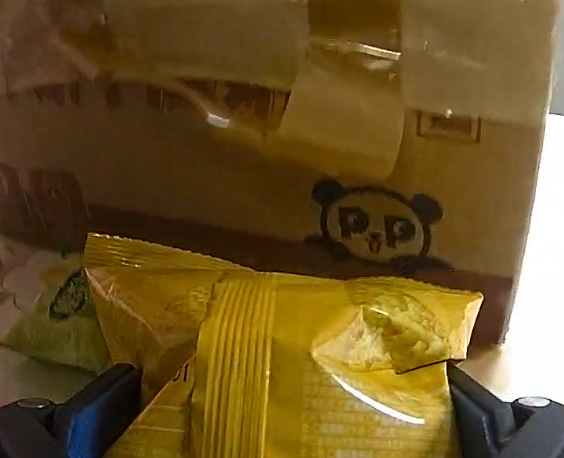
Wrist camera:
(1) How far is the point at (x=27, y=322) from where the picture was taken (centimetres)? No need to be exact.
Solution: Close to 23 cm.
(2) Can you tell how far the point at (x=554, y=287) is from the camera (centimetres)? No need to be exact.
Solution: Close to 24 cm.
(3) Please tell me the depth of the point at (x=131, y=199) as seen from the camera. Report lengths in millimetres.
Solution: Close to 250 mm.
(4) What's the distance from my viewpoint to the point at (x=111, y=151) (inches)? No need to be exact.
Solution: I'd estimate 9 in.
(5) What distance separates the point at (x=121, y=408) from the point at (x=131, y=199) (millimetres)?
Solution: Estimated: 146 mm.
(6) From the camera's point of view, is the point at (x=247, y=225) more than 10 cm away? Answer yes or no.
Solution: Yes
